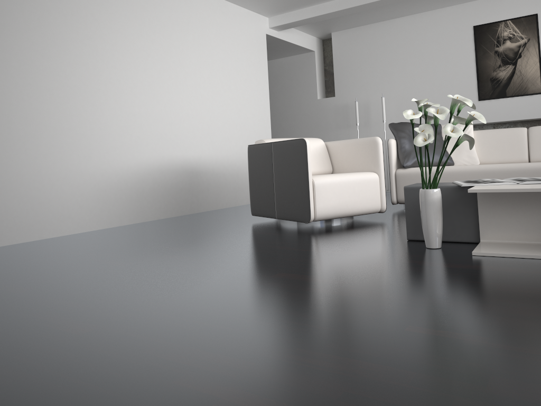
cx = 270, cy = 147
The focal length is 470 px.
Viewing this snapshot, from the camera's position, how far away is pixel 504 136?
14.3 feet

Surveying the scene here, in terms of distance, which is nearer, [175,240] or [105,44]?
[175,240]

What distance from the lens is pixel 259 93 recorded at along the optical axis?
20.2 ft

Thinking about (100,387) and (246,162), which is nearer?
(100,387)

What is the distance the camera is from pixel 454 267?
6.57 ft

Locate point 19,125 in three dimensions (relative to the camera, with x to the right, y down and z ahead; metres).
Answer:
(-1.89, -0.17, 3.49)

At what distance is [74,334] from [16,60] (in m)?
2.76

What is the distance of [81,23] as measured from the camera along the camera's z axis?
3993 millimetres

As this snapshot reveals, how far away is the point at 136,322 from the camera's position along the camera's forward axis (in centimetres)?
150

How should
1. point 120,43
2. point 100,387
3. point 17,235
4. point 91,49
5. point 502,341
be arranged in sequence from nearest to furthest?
point 100,387
point 502,341
point 17,235
point 91,49
point 120,43

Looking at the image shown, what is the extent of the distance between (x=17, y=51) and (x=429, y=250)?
3210 mm

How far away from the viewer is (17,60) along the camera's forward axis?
3516 mm

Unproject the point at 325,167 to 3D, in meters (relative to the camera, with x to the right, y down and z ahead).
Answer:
(0.49, 0.18, 4.10)

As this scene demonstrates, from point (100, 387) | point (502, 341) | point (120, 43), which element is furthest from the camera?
point (120, 43)

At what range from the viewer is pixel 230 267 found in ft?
7.38

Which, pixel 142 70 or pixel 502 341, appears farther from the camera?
pixel 142 70

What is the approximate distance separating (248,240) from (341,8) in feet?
12.4

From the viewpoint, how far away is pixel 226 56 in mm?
5609

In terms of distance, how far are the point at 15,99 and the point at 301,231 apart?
2.34m

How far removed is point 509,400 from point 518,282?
928mm

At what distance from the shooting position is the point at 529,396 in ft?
3.04

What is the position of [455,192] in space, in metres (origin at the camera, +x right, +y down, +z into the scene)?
(1.02, 0.25, 2.56)

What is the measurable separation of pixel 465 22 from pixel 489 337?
584 cm
